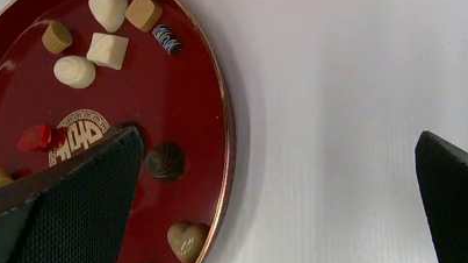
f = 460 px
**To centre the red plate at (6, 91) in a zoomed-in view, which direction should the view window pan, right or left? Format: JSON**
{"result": "left"}

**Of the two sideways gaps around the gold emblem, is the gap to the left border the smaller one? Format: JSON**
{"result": "yes"}

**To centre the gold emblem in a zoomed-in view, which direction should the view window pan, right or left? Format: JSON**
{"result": "left"}

